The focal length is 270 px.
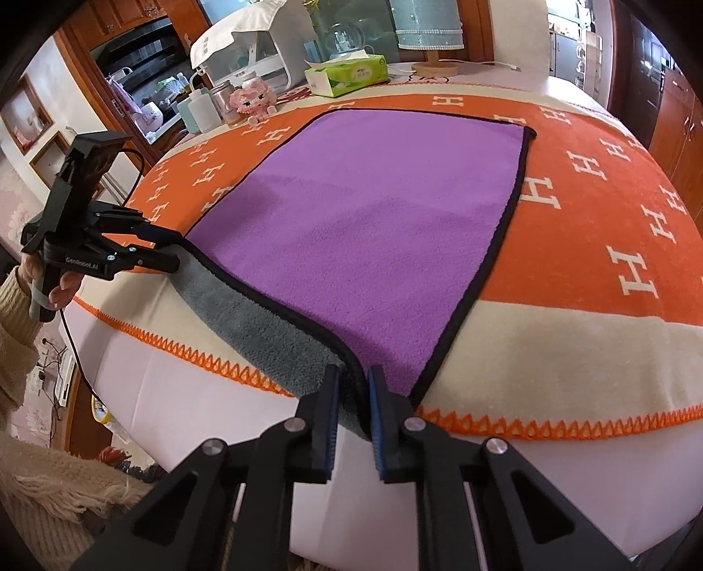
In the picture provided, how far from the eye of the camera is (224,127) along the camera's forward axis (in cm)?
48.7

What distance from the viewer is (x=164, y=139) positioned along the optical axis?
106.2 cm

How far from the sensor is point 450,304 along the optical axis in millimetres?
149

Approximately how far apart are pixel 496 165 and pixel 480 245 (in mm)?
103

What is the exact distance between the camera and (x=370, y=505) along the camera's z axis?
0.363 ft

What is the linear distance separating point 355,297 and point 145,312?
23.4 cm

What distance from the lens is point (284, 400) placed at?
15.1 cm

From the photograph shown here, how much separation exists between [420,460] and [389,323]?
0.094 meters

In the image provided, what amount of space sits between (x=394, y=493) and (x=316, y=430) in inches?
2.94

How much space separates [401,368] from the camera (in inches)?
5.46

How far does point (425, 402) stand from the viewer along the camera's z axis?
13.1cm

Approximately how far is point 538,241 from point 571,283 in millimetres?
40

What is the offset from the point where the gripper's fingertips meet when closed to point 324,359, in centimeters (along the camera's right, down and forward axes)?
(-1.6, -0.6, 1.1)

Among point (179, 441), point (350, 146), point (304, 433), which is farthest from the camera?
point (350, 146)

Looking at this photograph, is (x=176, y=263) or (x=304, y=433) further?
(x=176, y=263)

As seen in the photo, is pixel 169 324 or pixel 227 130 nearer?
pixel 169 324

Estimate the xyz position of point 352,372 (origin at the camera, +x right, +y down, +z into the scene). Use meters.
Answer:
(0.000, 0.034, 0.126)

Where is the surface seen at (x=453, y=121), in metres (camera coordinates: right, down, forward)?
(0.119, -0.214, 0.248)

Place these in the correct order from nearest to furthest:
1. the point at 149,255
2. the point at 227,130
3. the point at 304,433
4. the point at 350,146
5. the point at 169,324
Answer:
the point at 304,433 → the point at 149,255 → the point at 169,324 → the point at 350,146 → the point at 227,130

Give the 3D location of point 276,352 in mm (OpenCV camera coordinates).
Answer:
(-46, 30, 155)

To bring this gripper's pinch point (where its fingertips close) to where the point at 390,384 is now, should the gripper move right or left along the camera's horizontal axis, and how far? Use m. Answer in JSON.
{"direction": "right", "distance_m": 0.019}

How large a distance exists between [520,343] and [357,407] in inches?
3.85

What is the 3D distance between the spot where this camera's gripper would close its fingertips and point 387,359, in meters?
0.024

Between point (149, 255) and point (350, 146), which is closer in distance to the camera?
point (149, 255)

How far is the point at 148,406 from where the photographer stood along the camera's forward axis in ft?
0.565

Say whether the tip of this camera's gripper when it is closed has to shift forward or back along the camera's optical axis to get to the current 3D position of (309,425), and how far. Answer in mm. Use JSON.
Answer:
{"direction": "back", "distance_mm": 51}

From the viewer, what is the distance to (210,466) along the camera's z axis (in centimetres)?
5.5
